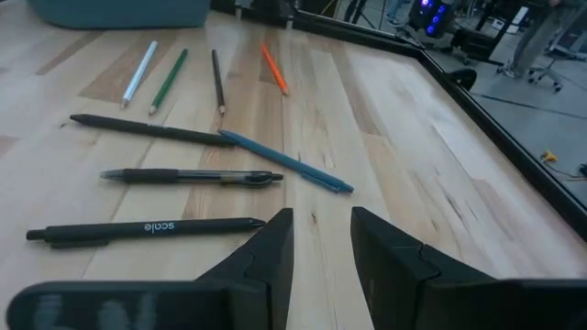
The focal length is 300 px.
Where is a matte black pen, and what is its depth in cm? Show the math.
Position in the image: (131, 175)
Opposite edges: (100, 175), (281, 179)
Apparent size = √((281 − 100)² + (179 − 175)²) = 181 px
Real size ≈ 14.3 cm
Distance from the camera = focal length × real size / apparent size = 300 × 14.3 / 181 = 23.7 cm
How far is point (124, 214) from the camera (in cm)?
20.7
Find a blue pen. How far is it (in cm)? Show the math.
Position in the image: (313, 174)
Opposite edges: (218, 132), (351, 192)
Apparent size = √((351 − 218)² + (192 − 132)²) = 146 px
Real size ≈ 14.3 cm
Distance from the camera = focal length × real size / apparent size = 300 × 14.3 / 146 = 29.4 cm
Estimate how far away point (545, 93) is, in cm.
406.7
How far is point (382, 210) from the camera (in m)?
0.275
